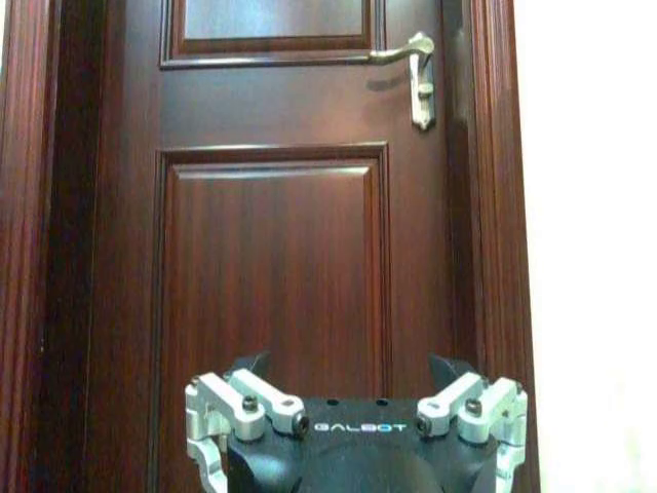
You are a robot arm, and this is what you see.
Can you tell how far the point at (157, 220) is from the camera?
25.2 inches

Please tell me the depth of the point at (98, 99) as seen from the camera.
25.3 inches

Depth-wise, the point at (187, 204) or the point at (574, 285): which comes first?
the point at (574, 285)

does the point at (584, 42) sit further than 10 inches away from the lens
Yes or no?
yes

